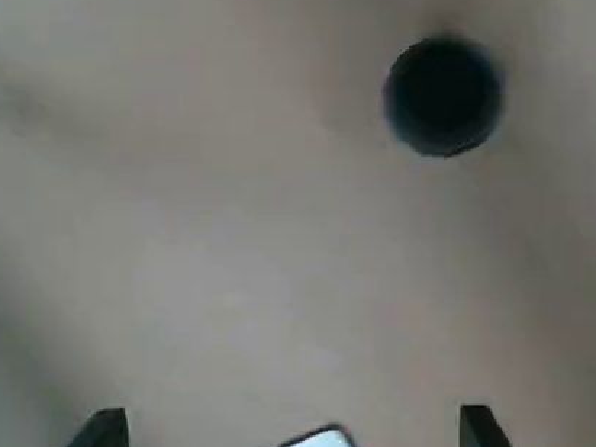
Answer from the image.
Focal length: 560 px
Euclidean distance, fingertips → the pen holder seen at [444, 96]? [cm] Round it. 39 centimeters
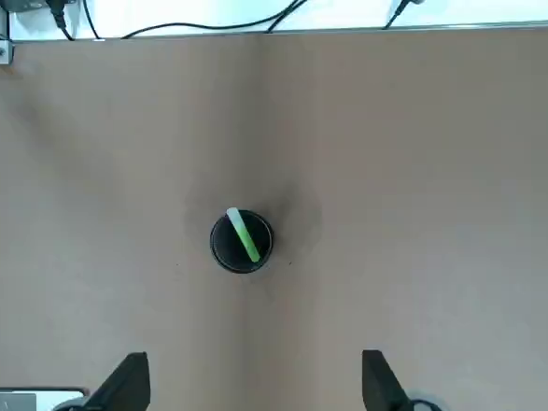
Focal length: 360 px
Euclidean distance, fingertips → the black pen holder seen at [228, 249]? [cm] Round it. 37 centimeters
